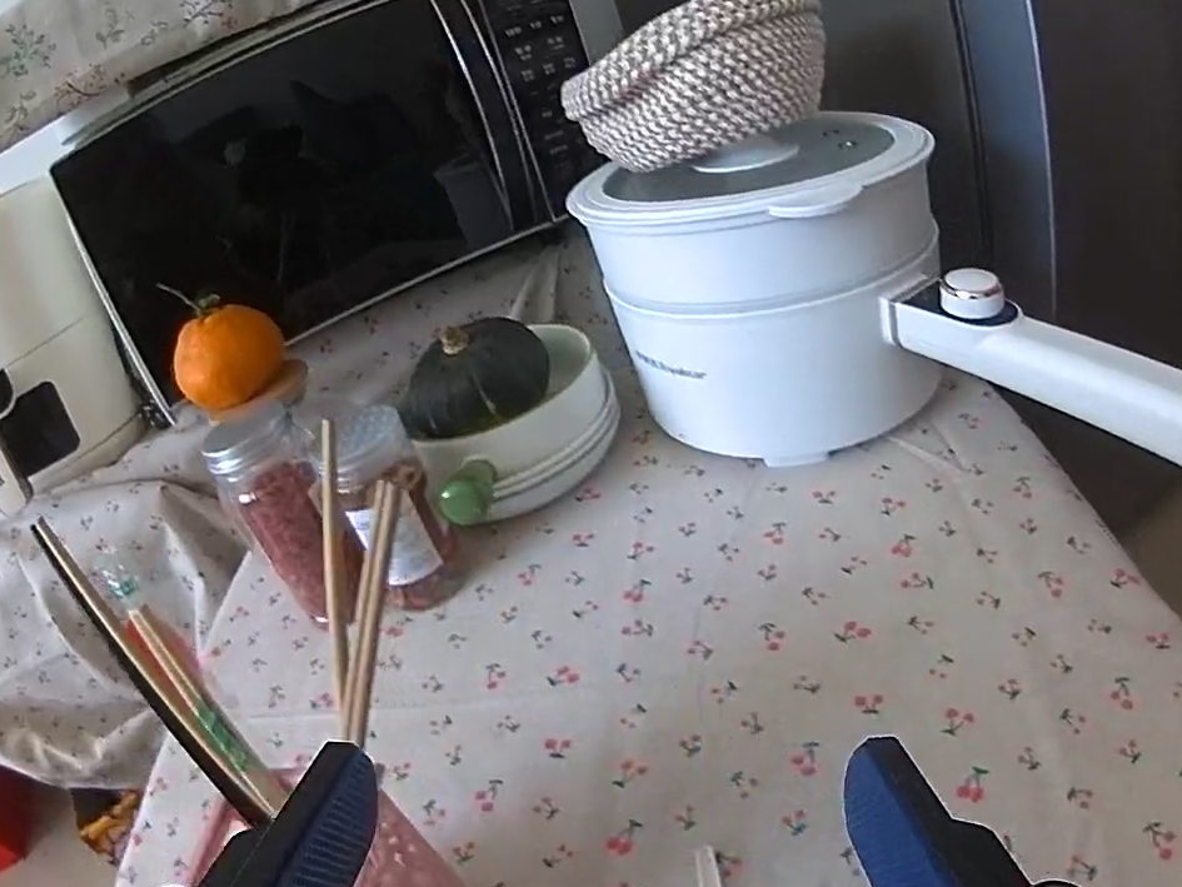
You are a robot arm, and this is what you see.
The real width of the dark green squash is roughly 4 inches.
Between the dark green squash and the white electric pot at x=786, y=304, the lens is nearest to the white electric pot.
